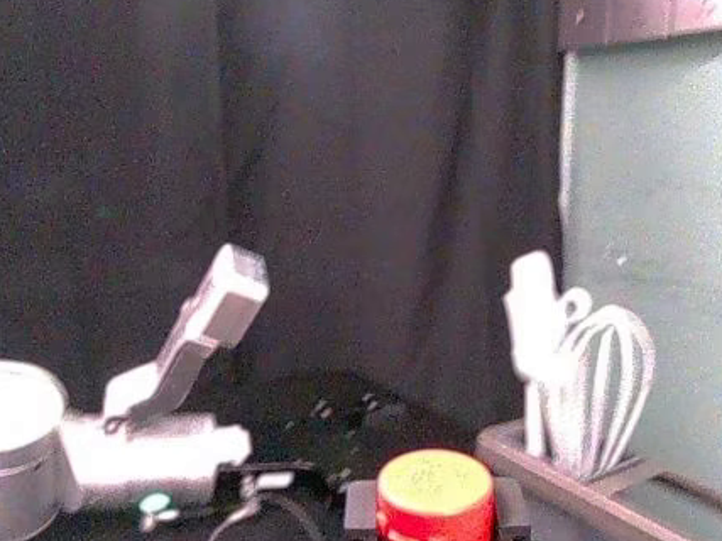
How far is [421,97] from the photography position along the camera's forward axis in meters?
0.891

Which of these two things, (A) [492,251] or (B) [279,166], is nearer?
(B) [279,166]

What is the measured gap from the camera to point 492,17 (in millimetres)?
897

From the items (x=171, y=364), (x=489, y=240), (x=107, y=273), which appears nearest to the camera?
(x=171, y=364)

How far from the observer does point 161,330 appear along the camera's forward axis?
2.716 ft

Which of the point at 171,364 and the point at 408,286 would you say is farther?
the point at 408,286

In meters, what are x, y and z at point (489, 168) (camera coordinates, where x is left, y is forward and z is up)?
(-0.183, 0.939, 0.146)

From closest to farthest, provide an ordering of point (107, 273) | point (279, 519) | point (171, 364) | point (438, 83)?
point (171, 364)
point (279, 519)
point (107, 273)
point (438, 83)

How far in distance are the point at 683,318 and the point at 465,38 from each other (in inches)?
18.51

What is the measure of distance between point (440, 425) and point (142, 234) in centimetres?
41.5

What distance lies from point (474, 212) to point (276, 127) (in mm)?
307

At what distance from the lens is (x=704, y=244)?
2.660 ft

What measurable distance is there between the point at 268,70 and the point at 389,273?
31.7cm

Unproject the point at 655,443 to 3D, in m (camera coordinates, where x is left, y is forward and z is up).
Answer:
(-0.400, 0.889, -0.235)

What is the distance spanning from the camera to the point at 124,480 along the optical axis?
402 millimetres

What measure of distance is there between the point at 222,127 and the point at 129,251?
0.183 metres

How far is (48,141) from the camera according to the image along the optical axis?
736 millimetres

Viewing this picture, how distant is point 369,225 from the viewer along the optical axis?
90.8 centimetres

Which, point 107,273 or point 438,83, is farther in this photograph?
point 438,83

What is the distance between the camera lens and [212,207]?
0.817 metres

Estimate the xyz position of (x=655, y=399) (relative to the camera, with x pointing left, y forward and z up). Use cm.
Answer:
(-39.8, 88.5, -17.5)

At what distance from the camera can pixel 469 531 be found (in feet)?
0.445

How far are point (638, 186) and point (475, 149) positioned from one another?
0.225 m
